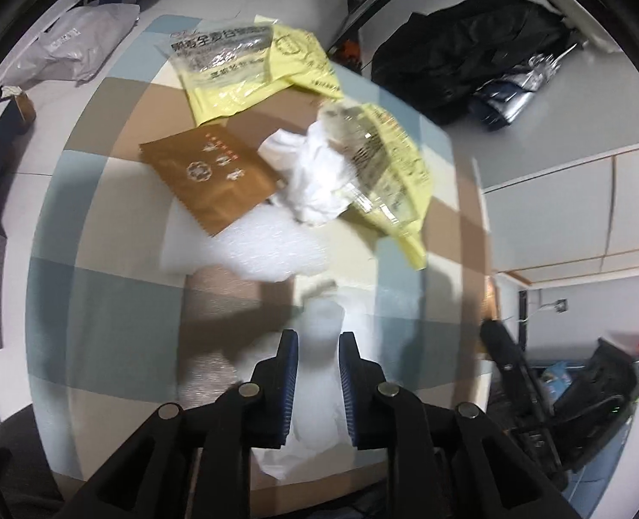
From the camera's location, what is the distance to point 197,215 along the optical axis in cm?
10.4

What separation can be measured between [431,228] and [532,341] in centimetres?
181.8

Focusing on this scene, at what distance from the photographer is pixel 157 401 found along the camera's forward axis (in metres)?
0.100

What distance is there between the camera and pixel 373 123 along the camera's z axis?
183 mm

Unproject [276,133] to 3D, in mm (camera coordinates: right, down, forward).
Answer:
(-19, -58, 110)

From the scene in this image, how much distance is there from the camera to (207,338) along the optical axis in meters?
0.121

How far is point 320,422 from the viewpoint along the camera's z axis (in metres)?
0.145

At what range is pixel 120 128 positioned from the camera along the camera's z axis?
0.106 m

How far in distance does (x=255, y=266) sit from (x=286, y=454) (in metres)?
0.117

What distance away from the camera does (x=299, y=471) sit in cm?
13.1

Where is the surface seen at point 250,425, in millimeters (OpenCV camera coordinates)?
(-19, 44, 59)

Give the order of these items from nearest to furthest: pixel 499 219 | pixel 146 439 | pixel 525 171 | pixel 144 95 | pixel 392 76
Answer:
pixel 146 439 → pixel 144 95 → pixel 525 171 → pixel 392 76 → pixel 499 219

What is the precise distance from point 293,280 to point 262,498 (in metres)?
0.147

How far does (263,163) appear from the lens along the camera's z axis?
13.7 cm

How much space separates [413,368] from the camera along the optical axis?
19.6 cm

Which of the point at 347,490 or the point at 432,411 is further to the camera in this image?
the point at 347,490

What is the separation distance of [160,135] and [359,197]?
0.123m

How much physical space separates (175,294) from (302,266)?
0.069 m

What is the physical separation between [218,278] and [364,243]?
0.340 feet

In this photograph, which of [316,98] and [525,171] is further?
[525,171]

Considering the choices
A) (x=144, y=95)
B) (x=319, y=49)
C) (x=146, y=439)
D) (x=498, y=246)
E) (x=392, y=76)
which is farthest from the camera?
(x=498, y=246)

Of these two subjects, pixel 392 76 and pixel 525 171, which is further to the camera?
pixel 392 76

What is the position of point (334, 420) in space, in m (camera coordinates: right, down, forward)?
(0.010, 0.105, 0.150)
